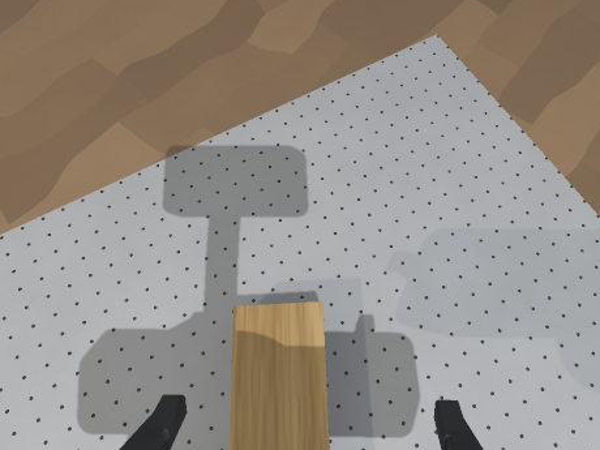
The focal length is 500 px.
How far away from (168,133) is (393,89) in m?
0.151

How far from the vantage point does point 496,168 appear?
0.304 m

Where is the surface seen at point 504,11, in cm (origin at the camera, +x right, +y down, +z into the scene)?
(15.2, -16.0, 36.1)

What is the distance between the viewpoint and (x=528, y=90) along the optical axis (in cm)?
33.0

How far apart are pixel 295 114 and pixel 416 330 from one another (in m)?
0.159

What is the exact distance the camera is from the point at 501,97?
1.078ft

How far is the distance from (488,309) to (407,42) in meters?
0.199

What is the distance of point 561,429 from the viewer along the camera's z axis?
0.790 feet

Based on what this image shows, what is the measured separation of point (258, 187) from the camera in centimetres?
30.8

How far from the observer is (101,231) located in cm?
30.1

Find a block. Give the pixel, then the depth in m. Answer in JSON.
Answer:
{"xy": [279, 424], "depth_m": 0.226}

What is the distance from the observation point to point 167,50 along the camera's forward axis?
0.359m

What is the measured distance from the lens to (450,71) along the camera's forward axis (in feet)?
1.108

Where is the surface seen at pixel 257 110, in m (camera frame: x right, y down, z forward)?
(-0.028, -0.076, 0.334)
